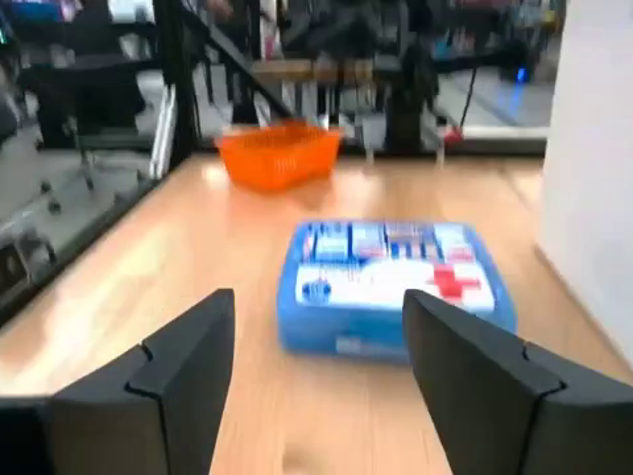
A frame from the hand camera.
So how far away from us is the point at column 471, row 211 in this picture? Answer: 50.9 centimetres
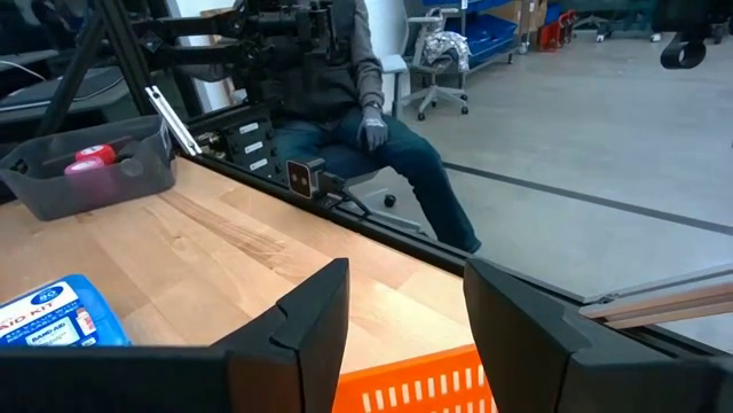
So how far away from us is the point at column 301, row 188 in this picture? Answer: 49.8 centimetres
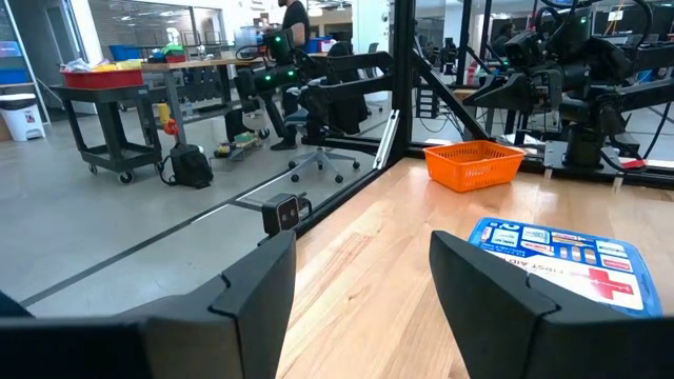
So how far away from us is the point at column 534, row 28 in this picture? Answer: 54.4 centimetres
